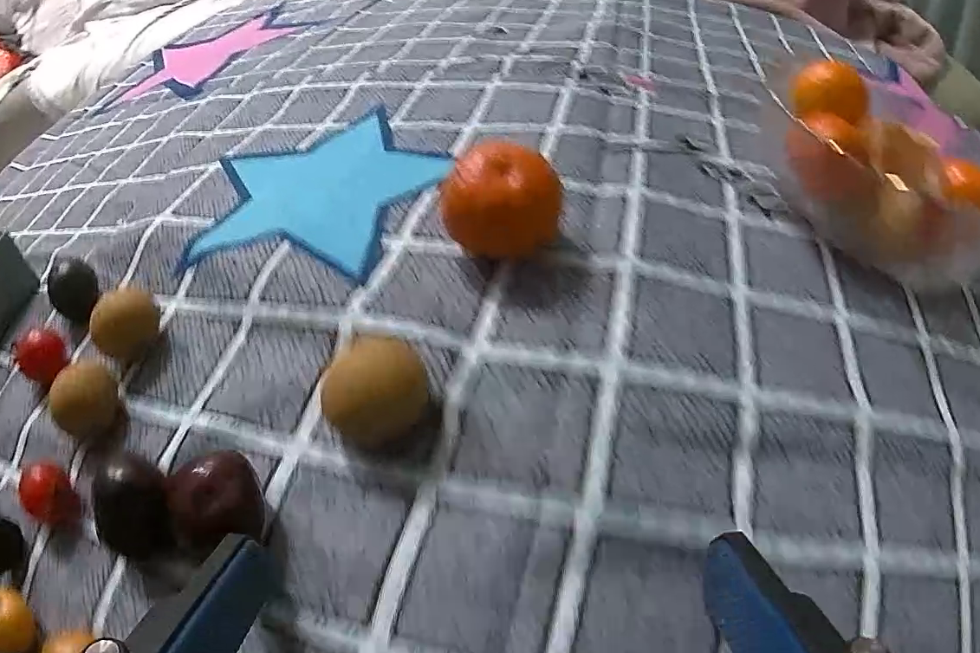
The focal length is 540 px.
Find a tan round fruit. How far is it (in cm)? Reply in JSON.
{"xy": [373, 394], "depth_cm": 12.2}
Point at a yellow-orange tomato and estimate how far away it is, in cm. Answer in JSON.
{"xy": [826, 85], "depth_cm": 16.0}
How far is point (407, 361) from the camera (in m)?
0.126
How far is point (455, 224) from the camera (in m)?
0.161
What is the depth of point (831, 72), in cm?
15.9
